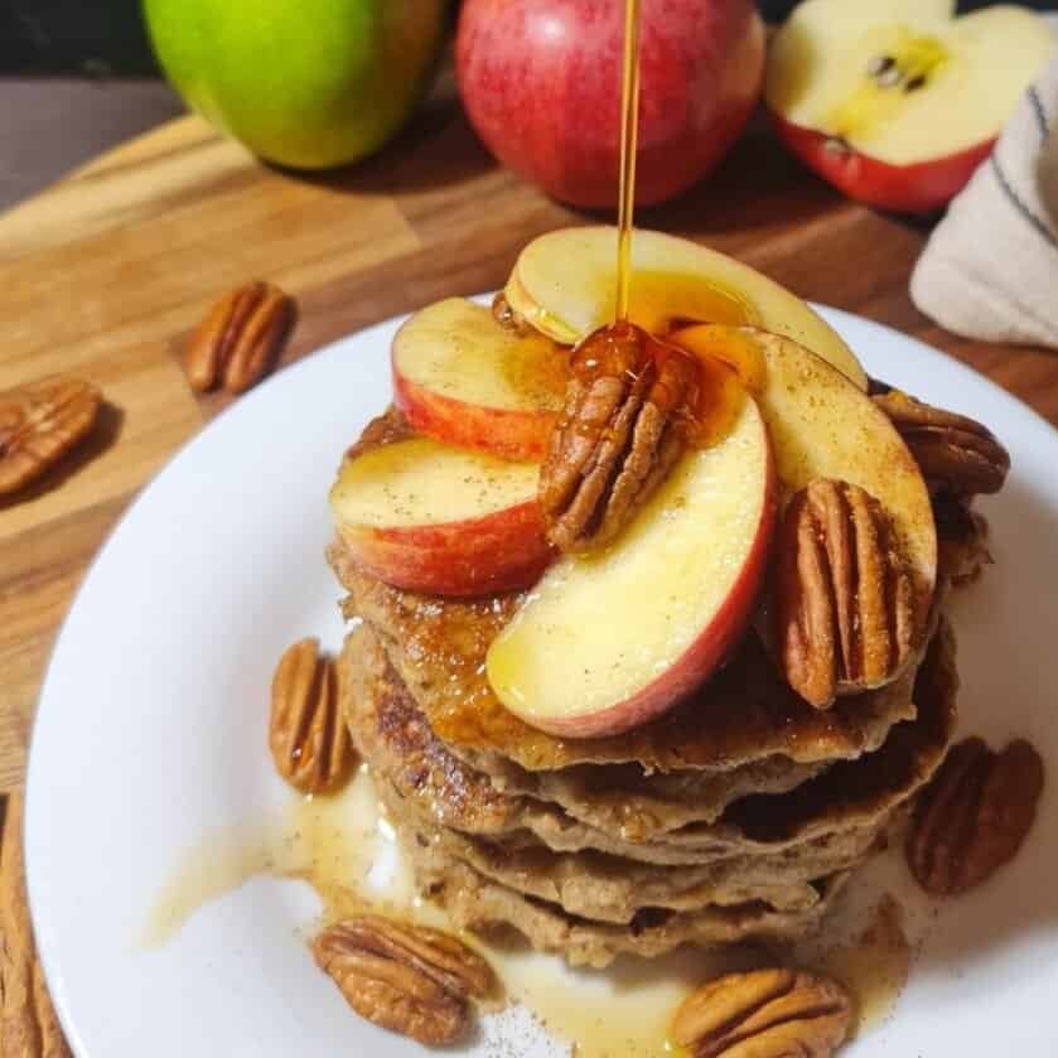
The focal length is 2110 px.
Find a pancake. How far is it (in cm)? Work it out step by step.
Position in the image: (695, 841)
Opposite edges: (362, 754), (918, 787)
Span in pixels = √((918 - 362)² + (787 - 754)²) = 557 px
Physical span ≈ 9.4 cm
Distance from the camera = focal length · physical span / span in pixels = 2110 · 9.4 / 557 = 35.6 cm
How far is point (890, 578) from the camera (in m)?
0.330
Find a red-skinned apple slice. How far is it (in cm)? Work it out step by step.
Position in the image: (658, 291)
Opposite edges: (513, 267), (846, 343)
Span in pixels = √((846 - 513)² + (343 - 267)²) = 342 px
Physical span ≈ 5.9 cm
Distance from the camera = focal length · physical span / span in pixels = 2110 · 5.9 / 342 = 36.4 cm
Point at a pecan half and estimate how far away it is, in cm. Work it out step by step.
Position in the image: (841, 595)
Opposite edges: (834, 481), (850, 690)
Span in pixels = √((850 - 834)² + (690 - 481)²) = 210 px
Physical span ≈ 3.3 cm
Distance from the camera = focal length · physical span / span in pixels = 2110 · 3.3 / 210 = 33.2 cm
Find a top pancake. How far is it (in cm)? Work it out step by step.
Position in the image: (655, 745)
Opposite edges: (344, 610), (875, 745)
Span in pixels = √((875 - 344)² + (745 - 610)²) = 548 px
Physical span ≈ 8.7 cm
Distance from the camera = focal length · physical span / span in pixels = 2110 · 8.7 / 548 = 33.5 cm
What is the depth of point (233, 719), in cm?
39.1
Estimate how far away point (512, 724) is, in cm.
32.9
